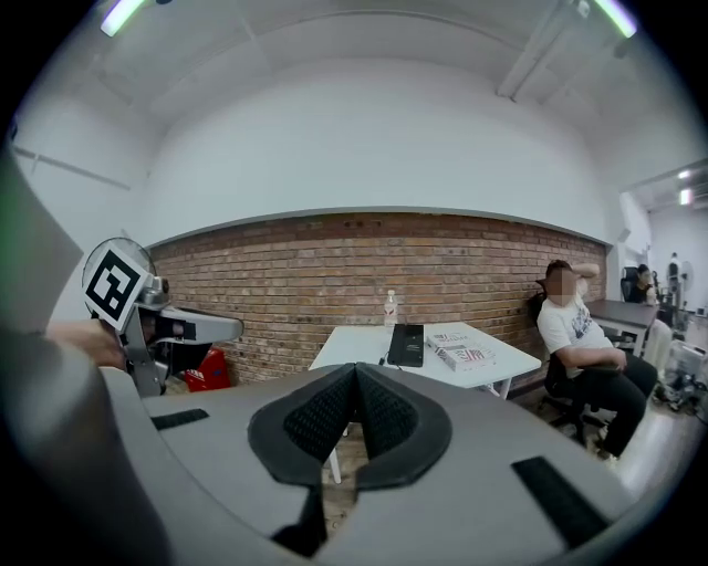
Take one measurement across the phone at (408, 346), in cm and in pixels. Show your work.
True size ≈ 11.9 cm
Opposite edges: (389, 346), (423, 346)
Size in pixels = 423 - 389 = 34 px
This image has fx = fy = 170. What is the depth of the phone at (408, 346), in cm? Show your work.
Distance = focal length × true size / size in pixels = 170 × 11.9 / 34 = 59.5 cm
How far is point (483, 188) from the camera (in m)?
0.803
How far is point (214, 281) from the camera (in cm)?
109.7
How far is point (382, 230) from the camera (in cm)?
99.4
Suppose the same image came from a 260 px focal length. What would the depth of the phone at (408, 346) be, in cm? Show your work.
Distance = focal length × true size / size in pixels = 260 × 11.9 / 34 = 91.0 cm
